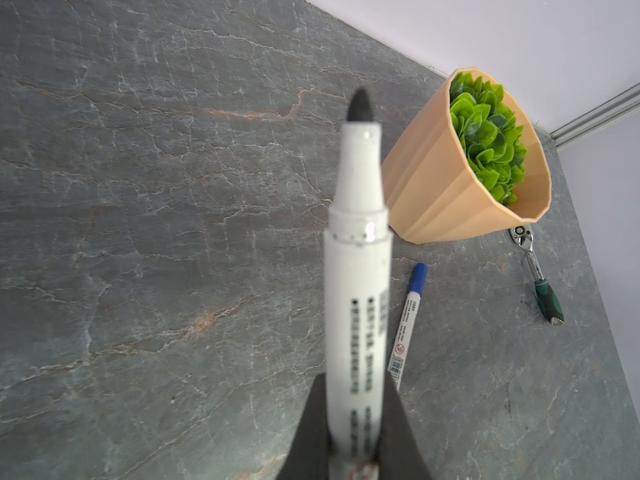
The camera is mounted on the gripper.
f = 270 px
nearer of the plant pot seen at (436, 195) and the black-tipped pen seen at (357, 266): the black-tipped pen
foreground pick, point (362, 307) vs the worktop seen at (124, 249): point (362, 307)
depth at the blue-ended pen seen at (409, 324): 25.9 cm
point (76, 298) or point (588, 131) in front: point (76, 298)
viewer distance to the green-handled ratchet seen at (540, 274): 37.2 cm
sensor-to-point (293, 254) distance: 24.5 cm
